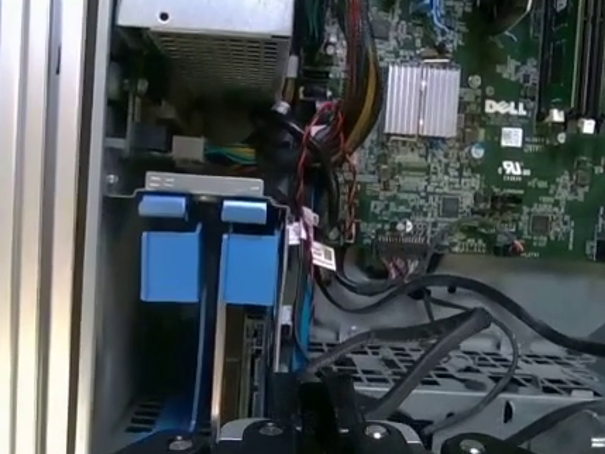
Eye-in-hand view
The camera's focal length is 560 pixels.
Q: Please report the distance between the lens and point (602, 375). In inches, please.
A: About 12.2 inches.
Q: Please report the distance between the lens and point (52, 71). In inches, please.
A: About 13.7 inches.
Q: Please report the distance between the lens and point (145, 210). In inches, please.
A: About 7.9 inches.
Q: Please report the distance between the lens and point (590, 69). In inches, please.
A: About 13.7 inches.
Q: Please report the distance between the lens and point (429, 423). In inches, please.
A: About 10.9 inches.
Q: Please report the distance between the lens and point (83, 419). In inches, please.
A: About 7.5 inches.
